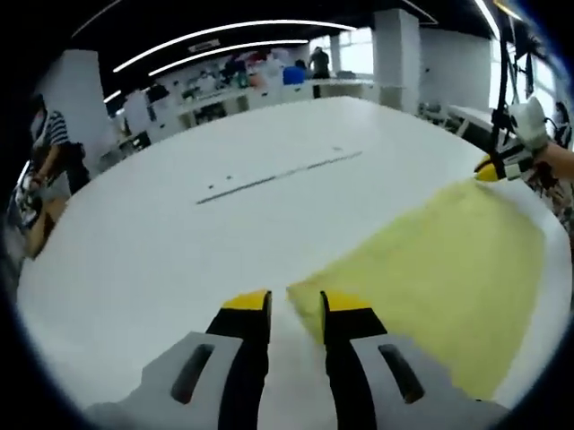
How much larger is the depth of the white table at (x=179, y=242) than that of the spot at (x=416, y=285)? Measure in cm.
6.6 cm
Less than 6.9 cm from the camera: is that where the pale yellow garment at (x=430, y=260) is? Answer yes or no.
No
Depth reading at the spot at (x=310, y=65)? Measure in cm.
349.7 cm
Identify the one closer to the camera: the spot at (x=346, y=81) or the spot at (x=155, y=178).
The spot at (x=155, y=178)
the depth at the spot at (x=151, y=222)? Measure in cm.
23.1 cm
If you stretched a string from the spot at (x=210, y=339) straight to the pale yellow garment at (x=430, y=260), how long would it be? Measure in cm.
18.7 cm
